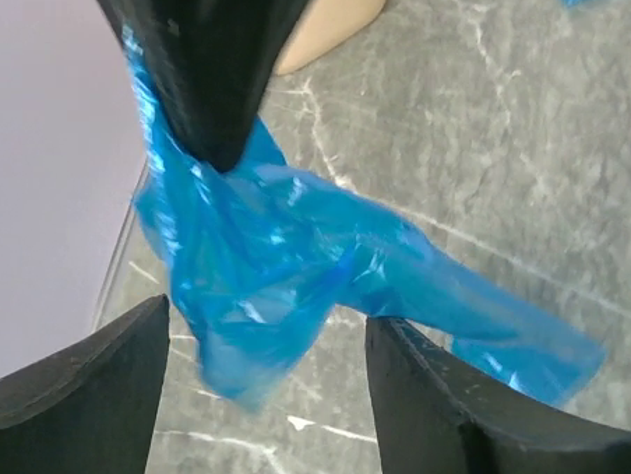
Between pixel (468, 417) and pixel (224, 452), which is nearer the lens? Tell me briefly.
Depth-wise, of pixel (224, 452) and pixel (468, 417), the nearer is pixel (468, 417).
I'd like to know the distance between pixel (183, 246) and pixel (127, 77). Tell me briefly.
Straight-line distance, pixel (183, 246) to pixel (127, 77): 0.651m.
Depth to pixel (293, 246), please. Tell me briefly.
Pixel (293, 246) has a depth from the camera of 0.132m.
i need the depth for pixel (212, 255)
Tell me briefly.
From the viewpoint of this photo, pixel (212, 255) is 0.128m away.
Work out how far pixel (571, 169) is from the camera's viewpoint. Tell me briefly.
In camera coordinates, pixel (571, 169) has a depth of 0.446m.
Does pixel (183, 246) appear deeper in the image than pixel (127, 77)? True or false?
false
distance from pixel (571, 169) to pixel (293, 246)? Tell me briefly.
A straight line from pixel (571, 169) to pixel (293, 246) would be 0.382m long.
